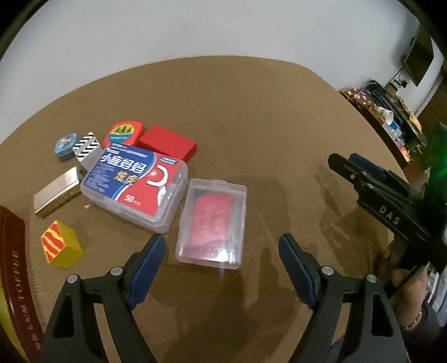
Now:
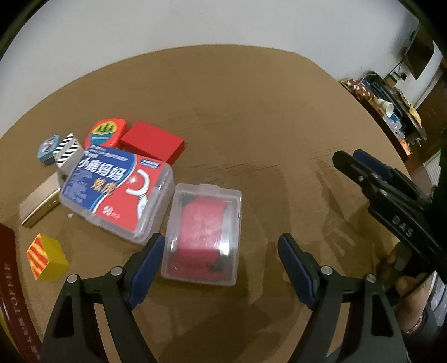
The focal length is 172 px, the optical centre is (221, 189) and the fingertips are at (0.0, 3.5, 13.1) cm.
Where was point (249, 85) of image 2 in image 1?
[253, 96]
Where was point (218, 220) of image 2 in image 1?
[226, 211]
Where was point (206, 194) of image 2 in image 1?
[216, 189]
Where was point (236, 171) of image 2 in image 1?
[242, 174]
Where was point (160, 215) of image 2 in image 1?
[174, 207]
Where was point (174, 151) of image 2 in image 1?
[188, 151]
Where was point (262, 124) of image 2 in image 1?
[265, 133]
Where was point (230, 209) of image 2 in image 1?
[236, 204]
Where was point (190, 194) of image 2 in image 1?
[202, 189]
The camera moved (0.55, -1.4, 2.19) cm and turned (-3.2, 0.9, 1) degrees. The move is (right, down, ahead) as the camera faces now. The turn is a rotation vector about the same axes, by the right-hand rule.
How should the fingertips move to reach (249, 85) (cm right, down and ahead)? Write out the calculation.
Same point in image 1: (253, 96)
Lens distortion: too large to triangulate
Estimated depth ≈ 25.6 cm
Right of the camera ≈ 4.8 cm
Down from the camera ≈ -18.0 cm
Offset = (right, down, depth) - fingertips = (4.8, -18.0, 25.6) - (0.0, 3.5, 13.1) = (4.8, -21.5, 12.5) cm
Would the fingertips close on that exact spot? no
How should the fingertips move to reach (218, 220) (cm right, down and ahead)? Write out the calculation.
Same point in image 1: (226, 211)
Lens distortion: small
Without the rotation = (226, 211) rotated by (3.2, -0.9, -1) degrees = (224, 201)
Disparity in y = 201 - 220 = -19 px
Pixels from centre = 201 - 189 = 12 px
Depth = (focal length * move down - pixels from centre * move ahead) / disparity = (172 * (-1.4) - 12 * 2.19) / (-19) = (-240.8 - 26.28) / (-19) = -267.08 / (-19) = 14.1 cm
Right of the camera = (x - centre x) * depth / focal length = (218 - 221) * 14.1 / 172 = -0.2 cm
Down from the camera = (y - centre y) * depth / focal length = (220 - 189) * 14.1 / 172 = 2.5 cm
Offset = (right, down, depth) - fingertips = (-0.2, 2.5, 14.1) - (0.0, 3.5, 13.1) = (-0.2, -1.0, 1.0) cm
Would the fingertips close on that exact spot? maybe
